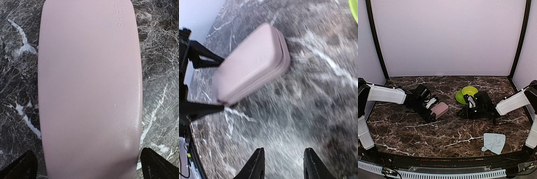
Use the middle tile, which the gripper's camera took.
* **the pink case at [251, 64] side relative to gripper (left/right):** Left
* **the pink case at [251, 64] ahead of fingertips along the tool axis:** 87 mm
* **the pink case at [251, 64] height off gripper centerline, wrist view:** 47 mm up
